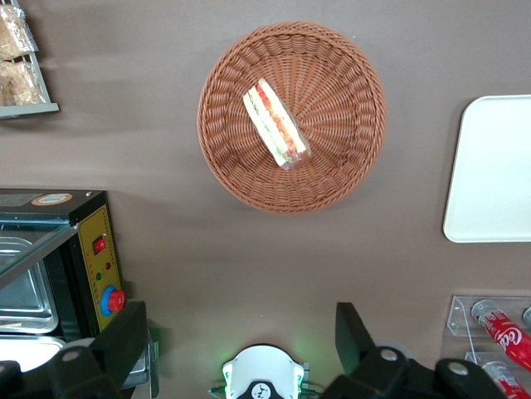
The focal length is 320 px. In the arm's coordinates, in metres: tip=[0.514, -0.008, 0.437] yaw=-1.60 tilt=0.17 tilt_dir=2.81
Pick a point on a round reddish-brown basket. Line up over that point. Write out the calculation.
Round reddish-brown basket: pixel (323, 78)
Spot straight below the gripper: (271, 155)
Offset right in the picture ≈ 0.084 m
Offset up in the picture ≈ 0.125 m
Picture right, in the arm's axes = (cos(yaw), sin(yaw)) = (cos(-1.60), sin(-1.60)) = (-0.029, -1.000)
Picture up, in the arm's axes = (-sin(yaw), cos(yaw)) = (1.000, -0.029)
Move = offset right × picture right + offset up × picture up = 0.084 × (-0.029, -1.000) + 0.125 × (1.000, -0.029) = (0.123, -0.088) m
Goal = tip + move = (0.514, -0.008) + (0.123, -0.088) = (0.637, -0.096) m
Distance to move = √(0.123² + (-0.088)²) = 0.151 m
Lined up already (within 0.02 m)? 0.151 ≥ 0.02, so no
